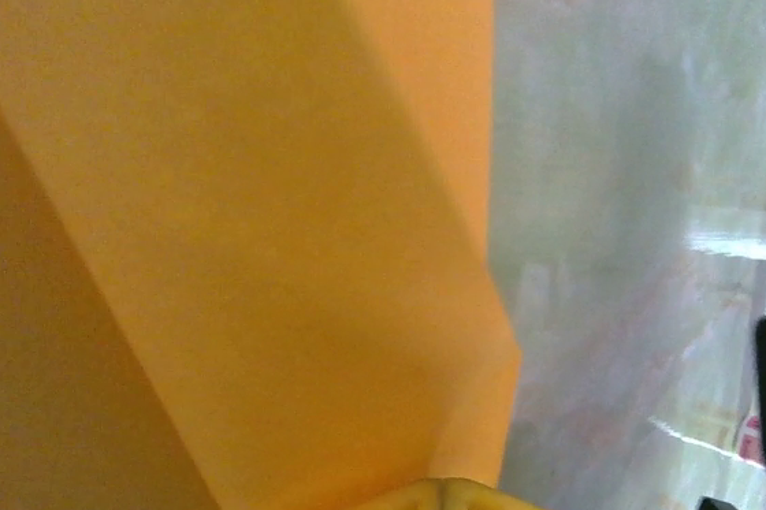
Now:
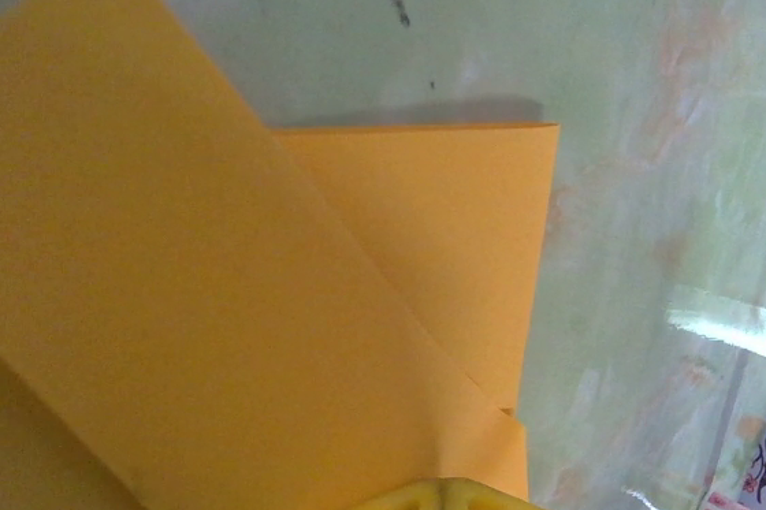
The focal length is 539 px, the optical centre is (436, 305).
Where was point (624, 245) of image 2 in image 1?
[549, 112]
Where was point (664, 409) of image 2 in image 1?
[661, 320]
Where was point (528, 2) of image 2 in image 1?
out of view
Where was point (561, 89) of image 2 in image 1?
out of view
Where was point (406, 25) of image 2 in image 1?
out of view
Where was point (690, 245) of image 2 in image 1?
[655, 120]
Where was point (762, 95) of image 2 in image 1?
out of view
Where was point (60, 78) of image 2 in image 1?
out of view
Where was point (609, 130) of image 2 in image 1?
out of view
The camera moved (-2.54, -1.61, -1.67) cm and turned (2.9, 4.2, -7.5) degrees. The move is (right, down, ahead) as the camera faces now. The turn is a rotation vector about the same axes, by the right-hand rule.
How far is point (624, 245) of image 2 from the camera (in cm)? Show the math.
Same point in image 1: (549, 112)
Lens distortion: small
With the camera's turn undone = (549, 112) rotated by (-2.9, -4.2, 7.5) degrees = (529, 158)
Shift in x = 529 - 624 = -95 px
Pixels from centre = 529 - 436 = 93 px
Depth = (focal length * move right - pixels from centre * move ahead) / shift = (539 * (-2.54) - 93 * (-1.67)) / (-95) = (-1369.06 - (-155.31)) / (-95) = -1213.75 / (-95) = 12.8 cm
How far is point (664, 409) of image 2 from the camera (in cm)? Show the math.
Same point in image 1: (661, 320)
Lens distortion: small
With the camera's turn undone = (661, 320) rotated by (-2.9, -4.2, 7.5) degrees = (611, 373)
Shift in x = 611 - 664 = -53 px
Pixels from centre = 611 - 436 = 175 px
Depth = (focal length * move right - pixels from centre * move ahead) / shift = (539 * (-2.54) - 175 * (-1.67)) / (-53) = (-1369.06 - (-292.25)) / (-53) = -1076.81 / (-53) = 20.3 cm
